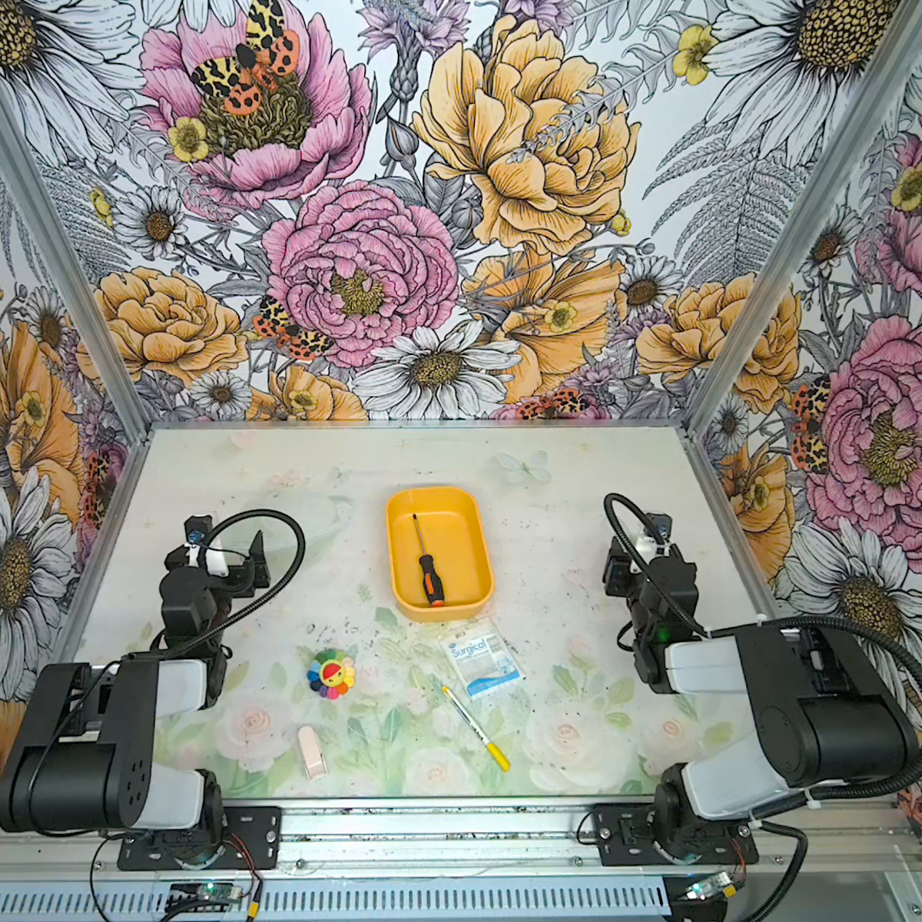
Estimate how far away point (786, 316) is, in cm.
99.9
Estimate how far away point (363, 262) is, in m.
0.997
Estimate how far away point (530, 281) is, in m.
1.030
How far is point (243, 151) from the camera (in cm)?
86.6
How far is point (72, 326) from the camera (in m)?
1.028
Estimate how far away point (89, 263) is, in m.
0.997
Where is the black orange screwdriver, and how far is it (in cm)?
(432, 585), 95.9 cm
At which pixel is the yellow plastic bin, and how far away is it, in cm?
(452, 525), 107.6 cm
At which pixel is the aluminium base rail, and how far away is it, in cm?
(519, 863), 74.6 cm
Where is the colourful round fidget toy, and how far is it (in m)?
(330, 674), 0.881 m
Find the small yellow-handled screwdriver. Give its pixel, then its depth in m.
(498, 757), 0.818 m
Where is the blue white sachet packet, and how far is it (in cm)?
(483, 665), 90.5 cm
